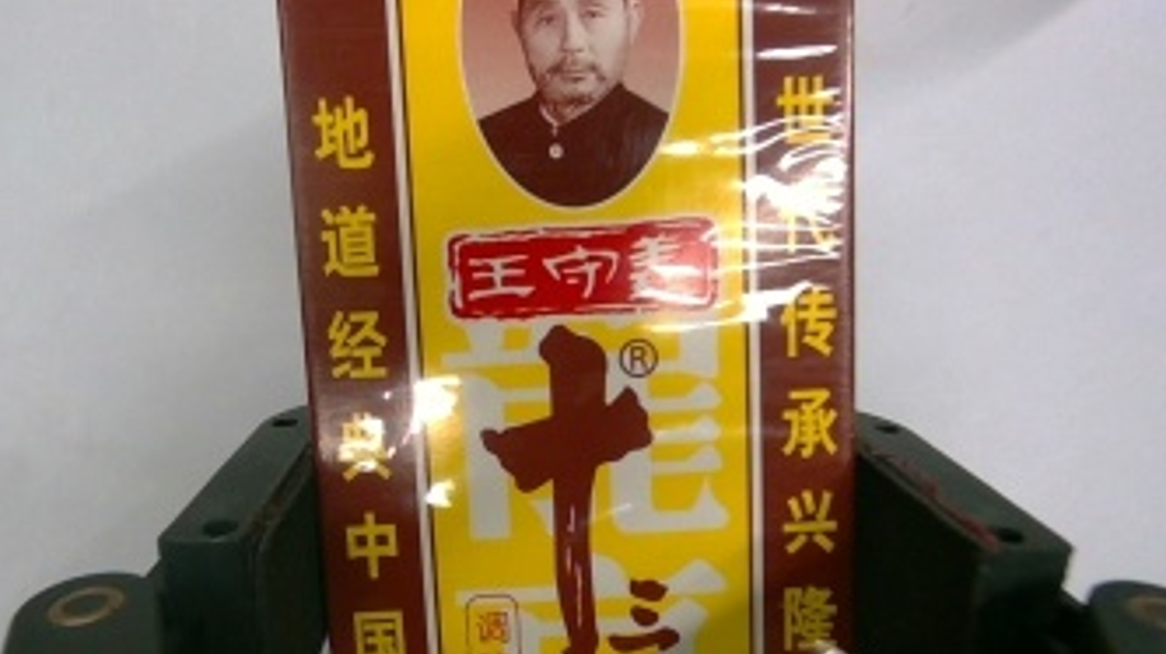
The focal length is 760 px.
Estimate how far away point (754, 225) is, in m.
0.071
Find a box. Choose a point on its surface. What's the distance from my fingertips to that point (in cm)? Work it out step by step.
Where the fingertips would meet: pixel (569, 463), depth ≈ 11.4 cm
Box: pixel (572, 148), depth ≈ 7.1 cm
Ahead = object depth − fingertip depth = 7.1 − 11.4 = -4.3 cm
Right of the fingertips ≈ -0.3 cm
Down from the fingertips ≈ -3.2 cm
Distance = √(ahead² + right² + down²) = √((-4.3)² + (-0.3)² + (-3.2)²) = 5.4 cm
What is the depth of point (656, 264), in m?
0.072
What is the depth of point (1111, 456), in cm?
14.5
